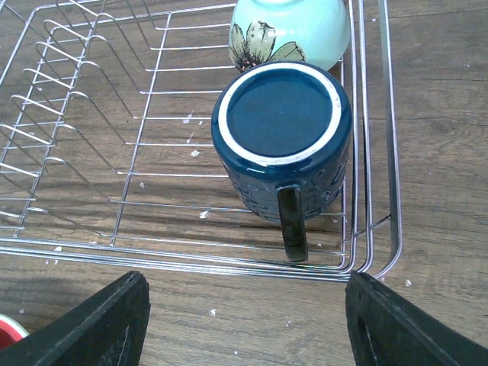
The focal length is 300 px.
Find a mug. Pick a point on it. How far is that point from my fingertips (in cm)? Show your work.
Where the fingertips would meet: pixel (247, 290), depth ≈ 9.5 cm
Mug: pixel (282, 122), depth ≈ 17.1 cm
Ahead = object depth - fingertip depth = 17.1 - 9.5 = 7.6 cm
Right of the fingertips ≈ 2.1 cm
Down from the fingertips ≈ -6.9 cm
Distance = √(ahead² + right² + down²) = √(7.6² + 2.1² + (-6.9)²) = 10.5 cm
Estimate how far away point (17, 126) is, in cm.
37.7
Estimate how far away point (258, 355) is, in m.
0.23
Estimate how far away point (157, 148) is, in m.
0.32
